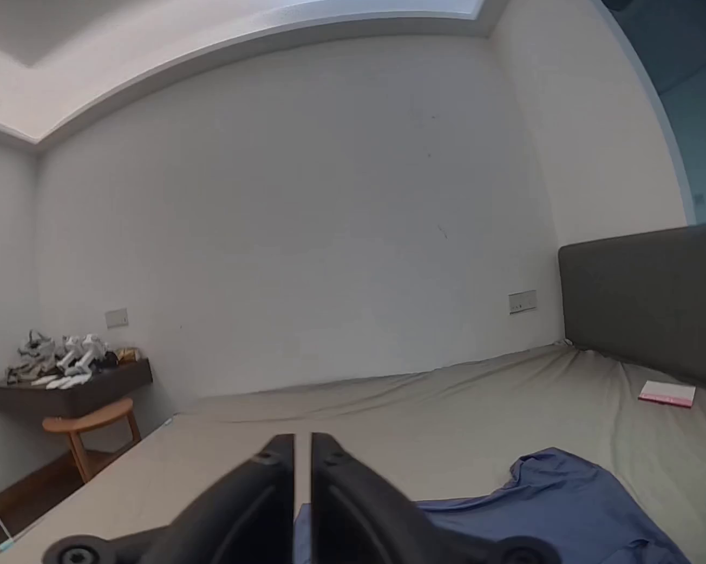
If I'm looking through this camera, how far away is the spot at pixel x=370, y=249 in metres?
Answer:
1.42 meters
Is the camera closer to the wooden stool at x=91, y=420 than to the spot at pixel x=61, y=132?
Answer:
yes
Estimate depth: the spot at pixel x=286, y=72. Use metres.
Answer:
1.41 meters
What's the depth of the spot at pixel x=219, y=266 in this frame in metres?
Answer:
1.40 meters
